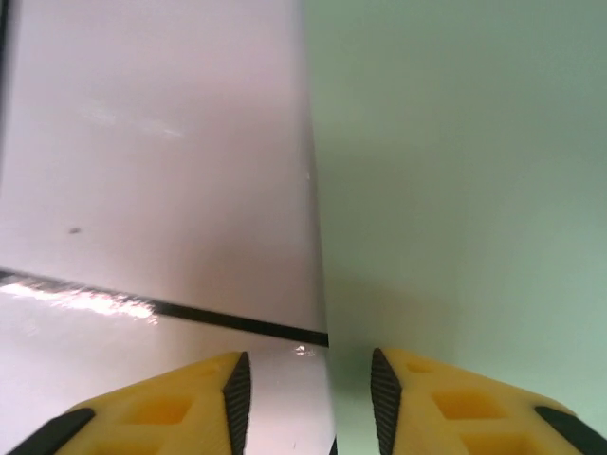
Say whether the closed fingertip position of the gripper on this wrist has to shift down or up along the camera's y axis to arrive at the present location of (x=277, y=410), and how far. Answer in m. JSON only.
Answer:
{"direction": "down", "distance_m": 0.017}

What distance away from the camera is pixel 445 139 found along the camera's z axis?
3.76 inches

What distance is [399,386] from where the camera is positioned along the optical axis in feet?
0.235

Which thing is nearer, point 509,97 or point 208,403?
point 208,403

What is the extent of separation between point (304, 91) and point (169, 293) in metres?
0.060

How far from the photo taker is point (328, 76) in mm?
88

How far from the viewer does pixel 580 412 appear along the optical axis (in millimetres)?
125

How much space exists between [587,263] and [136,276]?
0.420ft

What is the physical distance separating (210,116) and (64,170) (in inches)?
1.39

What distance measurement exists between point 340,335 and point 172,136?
6.8cm

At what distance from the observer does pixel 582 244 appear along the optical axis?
0.109 meters

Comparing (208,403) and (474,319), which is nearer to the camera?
(208,403)

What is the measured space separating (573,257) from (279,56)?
101 millimetres

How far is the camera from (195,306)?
0.317 ft

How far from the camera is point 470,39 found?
90 millimetres

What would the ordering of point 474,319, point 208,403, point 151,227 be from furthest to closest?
point 474,319 > point 151,227 > point 208,403

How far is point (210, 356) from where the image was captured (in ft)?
0.329

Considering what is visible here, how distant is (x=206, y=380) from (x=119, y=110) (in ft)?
0.201

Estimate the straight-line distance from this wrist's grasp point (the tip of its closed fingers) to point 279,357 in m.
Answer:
0.014

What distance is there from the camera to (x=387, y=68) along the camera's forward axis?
8.9cm

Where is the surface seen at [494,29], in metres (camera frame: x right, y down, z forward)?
(0.047, -0.049, 0.090)

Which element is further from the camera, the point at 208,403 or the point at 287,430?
the point at 287,430

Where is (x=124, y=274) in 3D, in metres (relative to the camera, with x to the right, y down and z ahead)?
(-0.044, 0.011, 0.092)

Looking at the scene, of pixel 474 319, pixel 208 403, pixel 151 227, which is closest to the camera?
pixel 208 403

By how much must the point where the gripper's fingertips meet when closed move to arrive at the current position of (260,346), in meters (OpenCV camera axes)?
(-0.014, -0.003, 0.009)

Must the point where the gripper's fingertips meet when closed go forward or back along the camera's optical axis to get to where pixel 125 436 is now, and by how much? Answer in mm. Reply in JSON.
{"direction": "back", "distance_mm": 35}

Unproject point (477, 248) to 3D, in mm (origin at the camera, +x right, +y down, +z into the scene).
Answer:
(49, 5, 104)
